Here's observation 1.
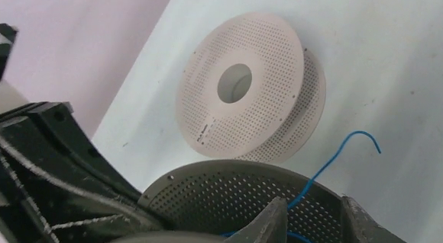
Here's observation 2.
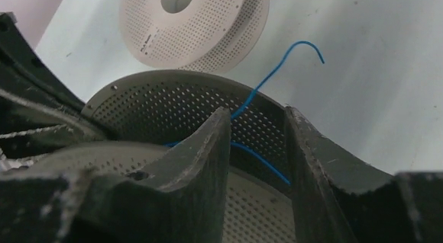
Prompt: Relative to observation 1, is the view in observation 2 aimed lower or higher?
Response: lower

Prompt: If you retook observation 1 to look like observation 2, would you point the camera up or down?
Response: down

